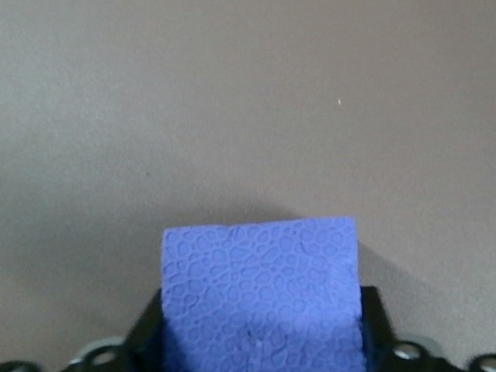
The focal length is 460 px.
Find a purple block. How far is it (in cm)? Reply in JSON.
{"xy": [263, 339], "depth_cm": 13.0}
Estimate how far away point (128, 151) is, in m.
0.21
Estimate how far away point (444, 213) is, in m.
0.20
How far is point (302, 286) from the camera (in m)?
0.13
